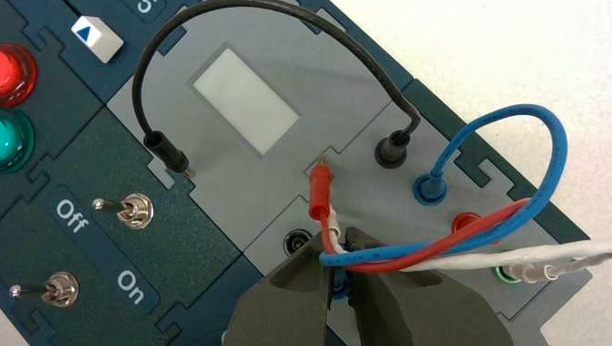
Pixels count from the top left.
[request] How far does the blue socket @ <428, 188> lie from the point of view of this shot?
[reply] 5.9 in
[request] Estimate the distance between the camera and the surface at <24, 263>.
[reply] 7.0 in
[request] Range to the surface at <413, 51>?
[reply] 6.5 in
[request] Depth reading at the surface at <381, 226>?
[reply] 6.1 in
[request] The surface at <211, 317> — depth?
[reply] 6.4 in
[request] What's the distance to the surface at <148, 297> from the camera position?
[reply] 6.6 in
